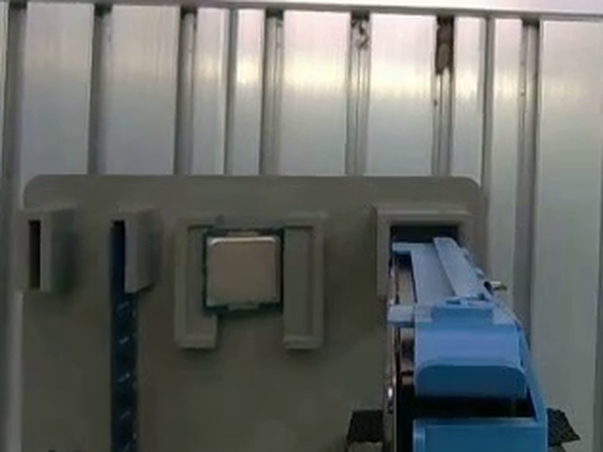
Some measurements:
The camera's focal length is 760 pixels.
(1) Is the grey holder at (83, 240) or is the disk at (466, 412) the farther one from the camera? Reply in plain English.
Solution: Of the grey holder at (83, 240) and the disk at (466, 412), the more remote from the camera is the grey holder.
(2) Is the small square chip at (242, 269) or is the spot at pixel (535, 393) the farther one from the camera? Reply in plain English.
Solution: Of the small square chip at (242, 269) and the spot at pixel (535, 393), the more remote from the camera is the small square chip at (242, 269).
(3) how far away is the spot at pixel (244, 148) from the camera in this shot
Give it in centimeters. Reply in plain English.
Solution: The estimated depth of the spot at pixel (244, 148) from the camera is 35.8 cm.
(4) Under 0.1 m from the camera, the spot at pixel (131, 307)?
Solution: nope
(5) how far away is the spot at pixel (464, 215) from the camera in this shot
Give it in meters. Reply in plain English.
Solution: The spot at pixel (464, 215) appears at a camera distance of 0.303 m.
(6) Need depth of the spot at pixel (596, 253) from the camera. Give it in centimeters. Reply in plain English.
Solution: The spot at pixel (596, 253) has a depth from the camera of 34.4 cm.
